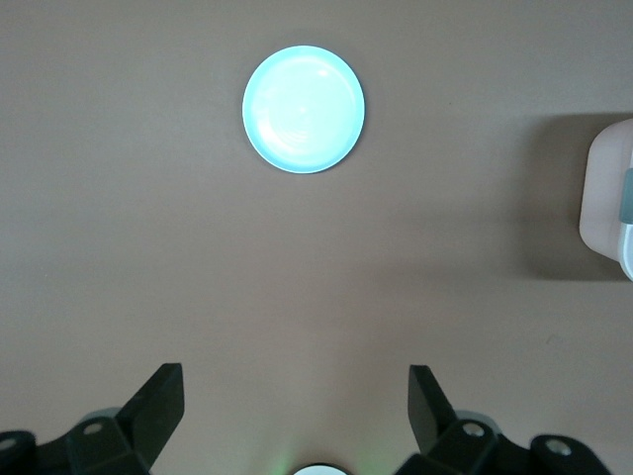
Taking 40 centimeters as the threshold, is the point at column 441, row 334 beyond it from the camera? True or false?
true
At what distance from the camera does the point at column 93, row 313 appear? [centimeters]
68.9 centimeters
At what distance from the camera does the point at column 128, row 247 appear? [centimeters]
66.0 centimeters
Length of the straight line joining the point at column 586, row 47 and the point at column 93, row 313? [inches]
35.7 inches
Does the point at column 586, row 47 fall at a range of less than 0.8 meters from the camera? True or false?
true
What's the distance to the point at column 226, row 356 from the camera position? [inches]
27.1 inches
